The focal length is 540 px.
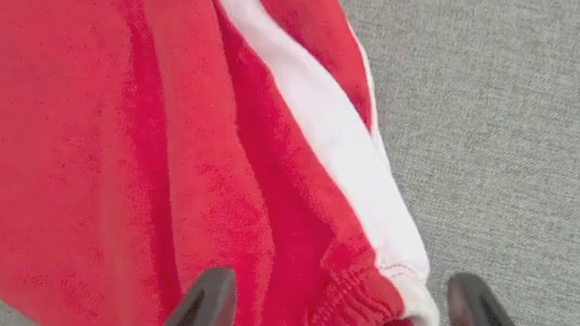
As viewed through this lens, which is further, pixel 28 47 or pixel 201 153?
pixel 28 47

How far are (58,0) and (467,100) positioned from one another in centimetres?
15.7

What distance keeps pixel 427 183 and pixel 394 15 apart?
0.06 metres

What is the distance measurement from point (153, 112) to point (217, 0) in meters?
0.04

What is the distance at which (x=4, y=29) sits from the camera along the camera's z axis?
22.0 cm

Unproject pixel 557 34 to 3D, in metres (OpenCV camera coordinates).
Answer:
(0.089, -0.042, 0.178)

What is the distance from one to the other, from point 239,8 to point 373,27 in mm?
47

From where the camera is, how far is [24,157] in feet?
0.67

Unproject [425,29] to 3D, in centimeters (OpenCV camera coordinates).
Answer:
(4.7, -4.5, 18.7)

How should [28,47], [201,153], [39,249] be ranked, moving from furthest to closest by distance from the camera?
1. [28,47]
2. [39,249]
3. [201,153]

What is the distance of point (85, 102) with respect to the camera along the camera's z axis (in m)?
0.20

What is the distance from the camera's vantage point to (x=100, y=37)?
0.21 metres

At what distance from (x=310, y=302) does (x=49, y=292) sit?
0.338ft

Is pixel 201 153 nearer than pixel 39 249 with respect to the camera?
Yes

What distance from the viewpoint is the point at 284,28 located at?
0.18 m

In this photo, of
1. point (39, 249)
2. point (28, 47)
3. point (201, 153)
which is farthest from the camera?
point (28, 47)

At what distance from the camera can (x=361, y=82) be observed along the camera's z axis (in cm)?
17.5

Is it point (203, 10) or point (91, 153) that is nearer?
point (203, 10)

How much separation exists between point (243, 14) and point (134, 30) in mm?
51

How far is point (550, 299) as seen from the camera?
152 millimetres

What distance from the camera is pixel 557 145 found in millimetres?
166

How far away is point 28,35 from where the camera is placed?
216 millimetres

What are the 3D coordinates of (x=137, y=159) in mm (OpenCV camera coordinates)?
(-52, -1, 188)
